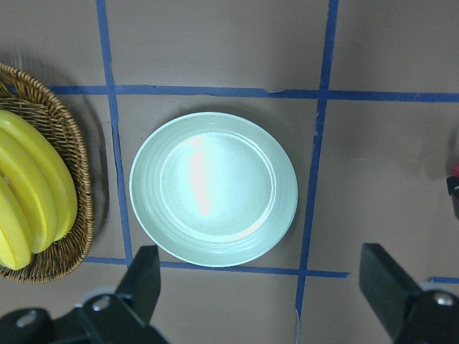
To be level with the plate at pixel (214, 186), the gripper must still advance 25 centimeters.
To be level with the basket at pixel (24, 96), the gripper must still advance 23 centimeters.
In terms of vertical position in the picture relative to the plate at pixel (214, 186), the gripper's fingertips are further down.
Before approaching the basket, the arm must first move 26 centimeters to the left and 8 centimeters up.
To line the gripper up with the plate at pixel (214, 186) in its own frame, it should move 4 centimeters to the left and 3 centimeters down.
